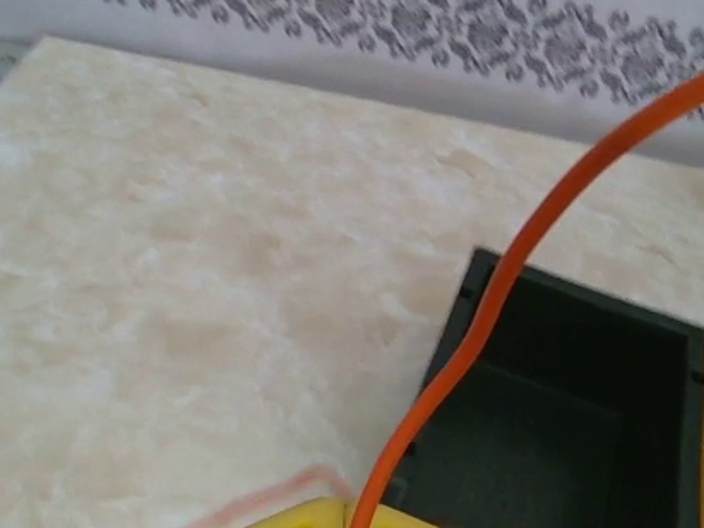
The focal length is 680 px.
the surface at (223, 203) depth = 460 mm
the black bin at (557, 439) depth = 363 mm
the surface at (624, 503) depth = 331 mm
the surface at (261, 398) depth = 361 mm
